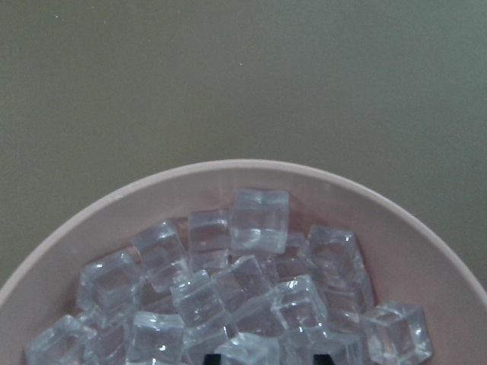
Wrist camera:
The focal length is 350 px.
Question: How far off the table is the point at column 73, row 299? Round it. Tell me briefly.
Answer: It's 0.06 meters up.

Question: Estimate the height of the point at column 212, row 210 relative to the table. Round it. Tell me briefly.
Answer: Its height is 0.06 meters.

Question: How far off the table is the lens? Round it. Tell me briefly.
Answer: The camera is at 0.22 meters.

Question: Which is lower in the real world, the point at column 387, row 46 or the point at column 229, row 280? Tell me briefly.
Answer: The point at column 387, row 46 is lower.

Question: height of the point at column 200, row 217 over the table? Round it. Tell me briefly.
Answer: Its height is 0.06 meters.

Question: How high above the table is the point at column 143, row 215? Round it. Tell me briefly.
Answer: Its height is 0.08 meters.

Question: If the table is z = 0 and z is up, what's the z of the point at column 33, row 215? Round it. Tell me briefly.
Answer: Its height is 0.00 meters.

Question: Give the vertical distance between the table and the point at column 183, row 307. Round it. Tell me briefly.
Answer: Its height is 0.06 meters.

